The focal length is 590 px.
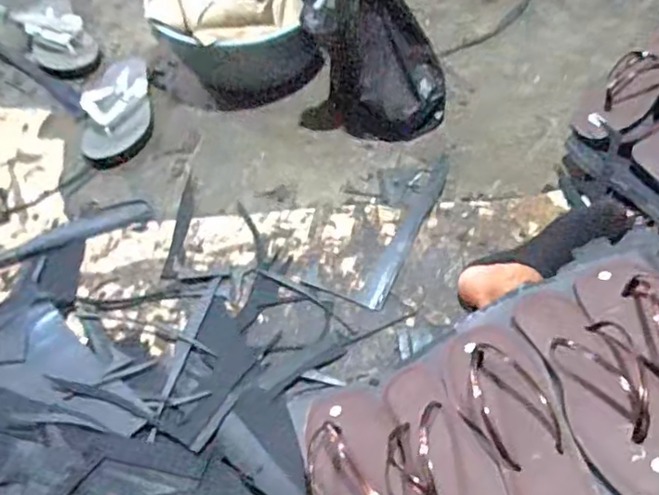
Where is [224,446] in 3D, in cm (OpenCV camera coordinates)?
(-11.1, 21.4, 64.4)

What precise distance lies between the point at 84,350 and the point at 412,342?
15.68 inches

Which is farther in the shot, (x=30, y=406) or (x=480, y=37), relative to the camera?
(x=480, y=37)

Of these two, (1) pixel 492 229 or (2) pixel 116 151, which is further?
(2) pixel 116 151

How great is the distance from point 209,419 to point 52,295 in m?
0.298

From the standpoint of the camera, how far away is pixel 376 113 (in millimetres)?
930

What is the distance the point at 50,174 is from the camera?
3.224 ft

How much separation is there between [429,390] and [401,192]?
1.175 feet

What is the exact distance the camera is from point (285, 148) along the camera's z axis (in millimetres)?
961

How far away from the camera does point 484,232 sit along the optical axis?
806mm

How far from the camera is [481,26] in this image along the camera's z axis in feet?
3.601

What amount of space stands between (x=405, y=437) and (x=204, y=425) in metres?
0.231

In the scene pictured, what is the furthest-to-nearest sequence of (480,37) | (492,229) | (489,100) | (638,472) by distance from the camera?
(480,37), (489,100), (492,229), (638,472)

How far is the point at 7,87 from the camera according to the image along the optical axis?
3.674 ft

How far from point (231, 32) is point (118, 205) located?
312 mm

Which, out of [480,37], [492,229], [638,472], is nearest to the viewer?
[638,472]

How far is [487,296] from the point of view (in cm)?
68.3

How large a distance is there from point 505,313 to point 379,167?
1.186ft

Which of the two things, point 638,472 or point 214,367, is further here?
point 214,367

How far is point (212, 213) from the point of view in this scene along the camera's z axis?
88.9 cm

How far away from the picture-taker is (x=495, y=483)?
48.5 cm

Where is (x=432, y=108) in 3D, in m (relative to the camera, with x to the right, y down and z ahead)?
(0.167, -0.222, 0.944)

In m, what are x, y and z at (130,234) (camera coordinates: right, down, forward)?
(-0.279, -0.016, 0.883)
